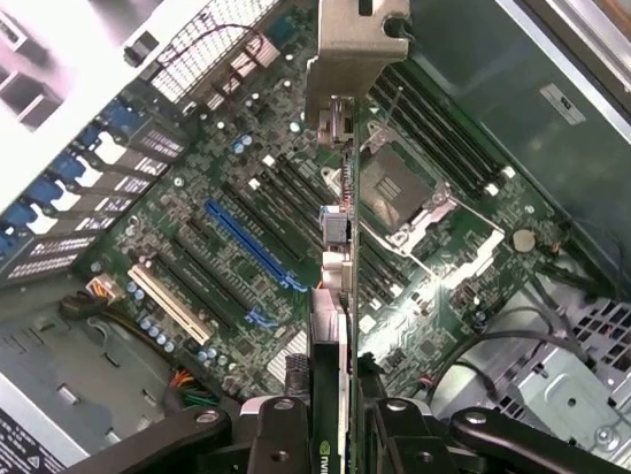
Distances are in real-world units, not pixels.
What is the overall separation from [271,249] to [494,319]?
20.2 cm

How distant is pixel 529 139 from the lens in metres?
0.34

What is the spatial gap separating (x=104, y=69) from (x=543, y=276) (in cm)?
38.1

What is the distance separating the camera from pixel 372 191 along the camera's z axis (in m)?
0.38

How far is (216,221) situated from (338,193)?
4.13 inches

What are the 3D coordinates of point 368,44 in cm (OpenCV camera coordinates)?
(1.4, -4.9, 11.5)

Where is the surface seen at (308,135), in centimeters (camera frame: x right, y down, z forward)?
(-0.6, -8.5, 37.9)

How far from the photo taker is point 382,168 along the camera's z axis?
382 mm

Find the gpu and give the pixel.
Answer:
(335, 296)

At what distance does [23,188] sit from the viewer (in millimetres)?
227

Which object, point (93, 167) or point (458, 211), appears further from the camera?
point (458, 211)

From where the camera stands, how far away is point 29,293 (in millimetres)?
308

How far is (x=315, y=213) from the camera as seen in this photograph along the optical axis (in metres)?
0.38

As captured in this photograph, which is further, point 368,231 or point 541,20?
point 368,231

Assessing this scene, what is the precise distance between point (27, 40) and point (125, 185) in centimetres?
15.6

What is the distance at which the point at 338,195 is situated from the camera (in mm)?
382

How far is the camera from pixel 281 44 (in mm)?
371

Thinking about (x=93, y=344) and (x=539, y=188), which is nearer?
(x=93, y=344)
